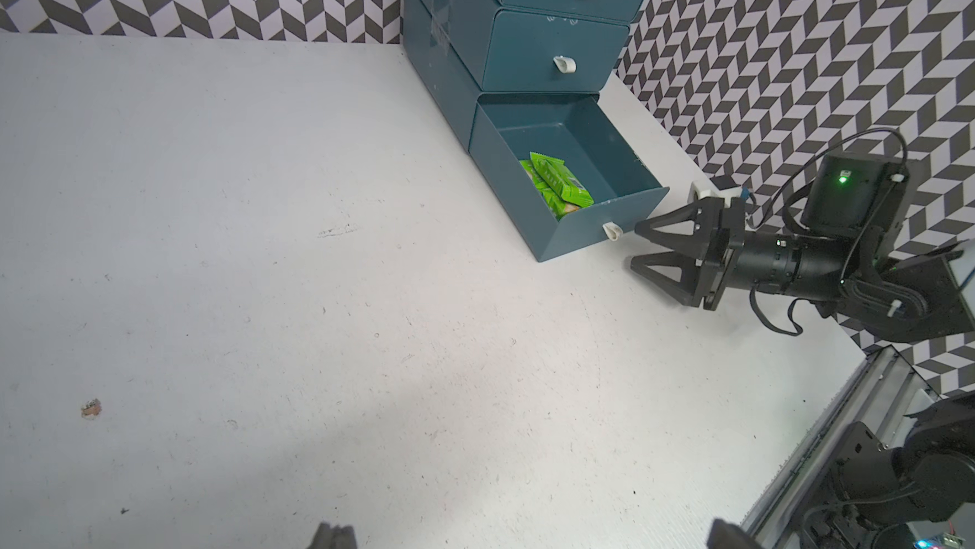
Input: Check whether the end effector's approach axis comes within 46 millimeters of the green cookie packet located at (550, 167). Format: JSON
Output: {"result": false}
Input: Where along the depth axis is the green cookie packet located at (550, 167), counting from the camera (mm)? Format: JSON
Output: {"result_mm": 468}
